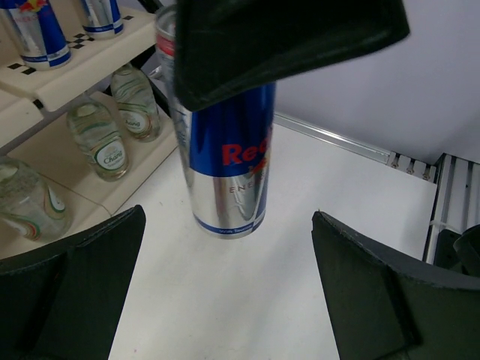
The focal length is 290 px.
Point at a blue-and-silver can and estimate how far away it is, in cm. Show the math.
Pixel: (99, 15)
Endpoints: (80, 19), (121, 19)
Apparent span = 121 - 80 = 41 px
True span ≈ 5.0 cm
Depth = focal length · true span / apparent span = 290 · 5.0 / 41 = 35.4 cm
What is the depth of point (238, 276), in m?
0.419
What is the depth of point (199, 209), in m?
0.180
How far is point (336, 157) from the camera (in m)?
0.571
